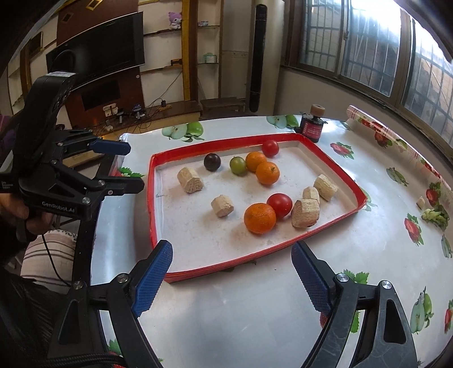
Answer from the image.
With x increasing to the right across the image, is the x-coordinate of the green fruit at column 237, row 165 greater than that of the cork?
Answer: no
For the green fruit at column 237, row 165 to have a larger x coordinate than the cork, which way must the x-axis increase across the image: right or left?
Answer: left
